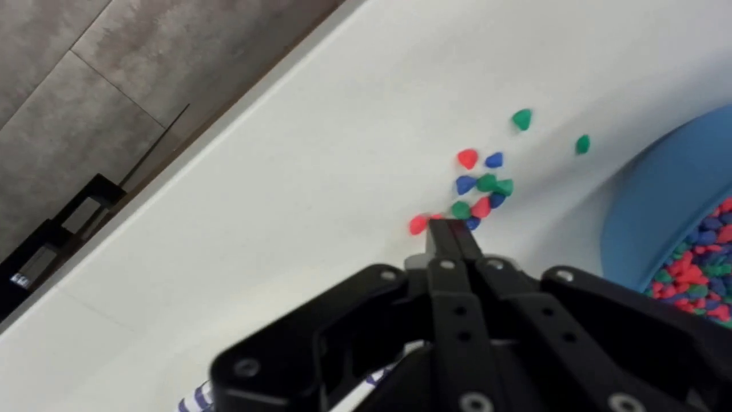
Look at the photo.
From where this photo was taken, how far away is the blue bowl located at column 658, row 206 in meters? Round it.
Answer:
0.16 meters
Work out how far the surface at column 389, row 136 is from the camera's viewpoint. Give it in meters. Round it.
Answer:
0.18 meters
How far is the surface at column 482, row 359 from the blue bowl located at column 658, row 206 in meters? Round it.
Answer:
0.12 meters
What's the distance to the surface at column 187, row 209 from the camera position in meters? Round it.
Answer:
0.19 meters
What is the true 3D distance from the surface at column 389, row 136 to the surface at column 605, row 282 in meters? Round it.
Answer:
0.10 meters
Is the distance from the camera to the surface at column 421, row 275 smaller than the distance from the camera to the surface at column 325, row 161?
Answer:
yes
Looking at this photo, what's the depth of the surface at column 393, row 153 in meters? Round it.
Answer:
0.19 meters
